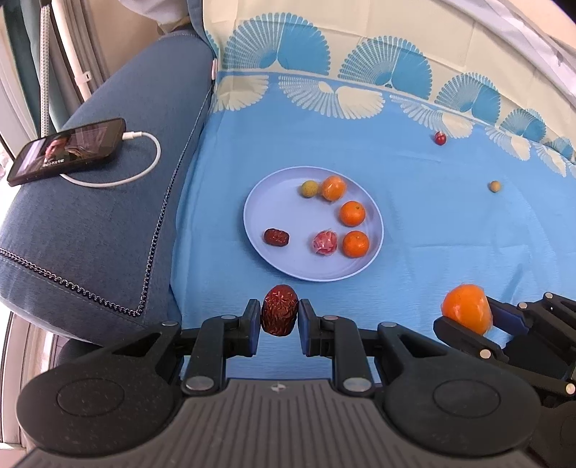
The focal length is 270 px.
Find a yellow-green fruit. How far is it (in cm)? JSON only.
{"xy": [309, 189], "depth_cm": 40.0}
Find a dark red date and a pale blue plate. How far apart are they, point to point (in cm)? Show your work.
Dark red date: at (277, 238), depth ≈ 35.3 cm
Pale blue plate: at (274, 203), depth ≈ 39.6 cm
Difference in the image plane ≈ 5.1 cm
Depth difference = 39.6 - 35.3 = 4.3 cm
Distance = √(difference in the image plane² + depth difference²) = √(5.1² + 4.3²) = 6.7 cm
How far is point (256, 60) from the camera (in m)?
0.544
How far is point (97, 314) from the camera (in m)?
0.194
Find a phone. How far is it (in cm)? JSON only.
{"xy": [85, 147], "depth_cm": 22.3}
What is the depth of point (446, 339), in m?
0.143
